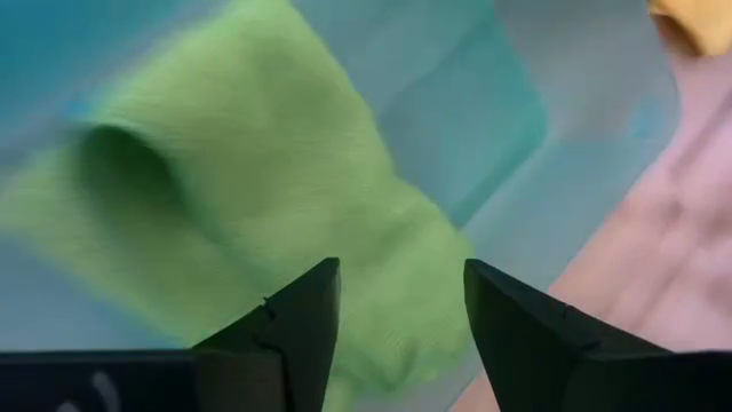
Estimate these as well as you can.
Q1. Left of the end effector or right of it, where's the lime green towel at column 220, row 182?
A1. Left

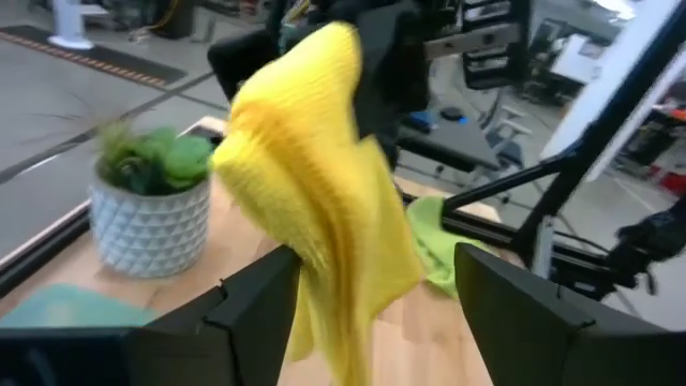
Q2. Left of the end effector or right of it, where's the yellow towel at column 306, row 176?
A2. Left

